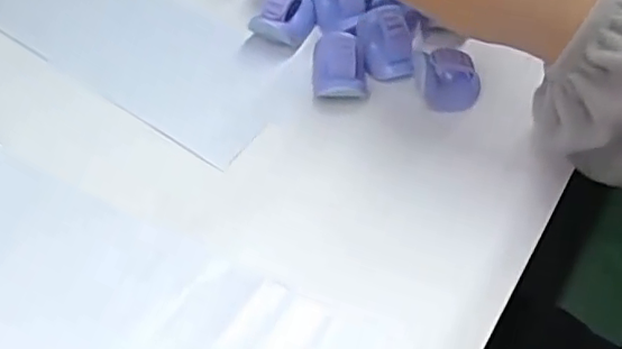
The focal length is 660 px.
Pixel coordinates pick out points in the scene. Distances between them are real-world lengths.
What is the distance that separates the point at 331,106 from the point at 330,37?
4.0 centimetres

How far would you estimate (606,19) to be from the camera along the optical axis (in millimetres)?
283

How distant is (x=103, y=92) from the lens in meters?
0.382

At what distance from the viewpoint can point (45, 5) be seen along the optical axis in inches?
16.41

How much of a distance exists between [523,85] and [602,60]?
107mm

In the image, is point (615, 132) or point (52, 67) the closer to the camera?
point (615, 132)

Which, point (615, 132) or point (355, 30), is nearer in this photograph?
point (615, 132)

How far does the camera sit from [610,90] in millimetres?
282

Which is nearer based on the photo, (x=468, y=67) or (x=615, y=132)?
(x=615, y=132)

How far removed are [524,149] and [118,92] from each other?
0.230 metres

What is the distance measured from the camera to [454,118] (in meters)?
0.374

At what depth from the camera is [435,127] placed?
0.376 metres

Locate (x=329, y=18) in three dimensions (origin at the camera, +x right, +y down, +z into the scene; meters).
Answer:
(0.012, -0.098, 0.414)

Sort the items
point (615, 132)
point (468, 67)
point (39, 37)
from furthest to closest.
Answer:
point (39, 37), point (468, 67), point (615, 132)

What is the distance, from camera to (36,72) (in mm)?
391

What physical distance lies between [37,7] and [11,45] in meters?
0.031

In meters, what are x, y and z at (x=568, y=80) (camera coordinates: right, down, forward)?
(0.118, -0.043, 0.300)

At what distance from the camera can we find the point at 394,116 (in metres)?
0.378

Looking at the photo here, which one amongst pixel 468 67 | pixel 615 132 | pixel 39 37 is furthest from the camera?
pixel 39 37

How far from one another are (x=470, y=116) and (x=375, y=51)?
0.220ft

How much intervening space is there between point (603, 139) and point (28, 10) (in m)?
0.341

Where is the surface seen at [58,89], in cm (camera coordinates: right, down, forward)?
(-14.5, -4.9, 38.5)

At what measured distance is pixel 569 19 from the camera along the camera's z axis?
12.02 inches
